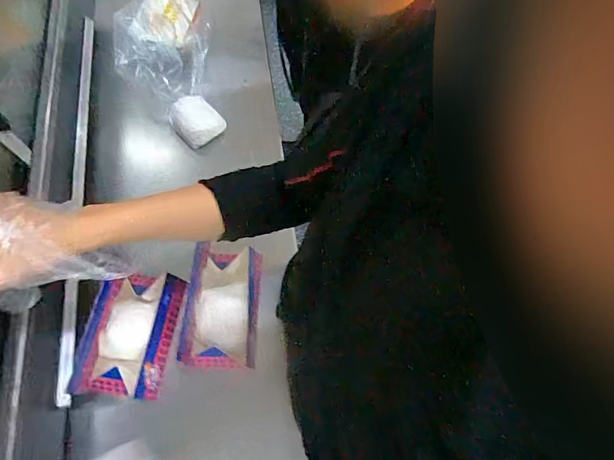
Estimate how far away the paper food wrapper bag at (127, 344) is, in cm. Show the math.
Opposite edges: (143, 275), (112, 395)
True size ~ 17.9 cm
Size in the image = sqrt((143 - 112)**2 + (395 - 275)**2) = 124 px
Focal length ~ 420 px
Distance = focal length * true size / size in the image = 420 * 17.9 / 124 = 60.6 cm
